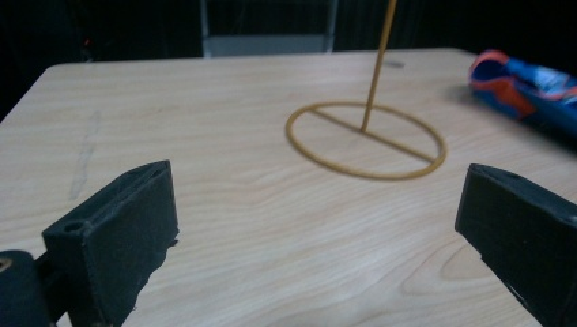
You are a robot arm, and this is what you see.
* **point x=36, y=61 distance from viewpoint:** 112.6 cm
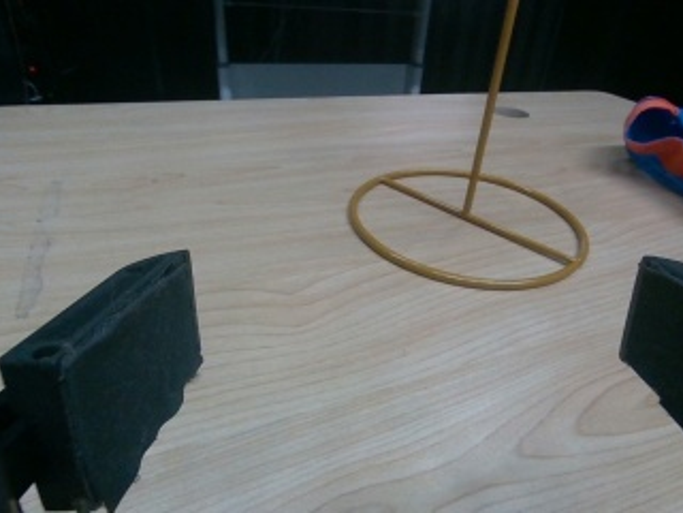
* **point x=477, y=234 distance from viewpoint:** 29.6 cm
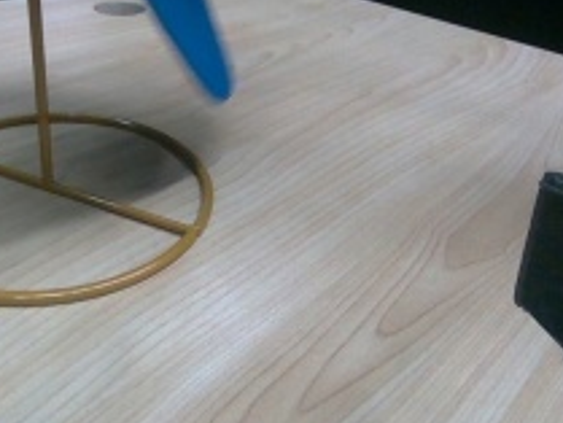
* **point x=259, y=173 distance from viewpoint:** 31.1 cm
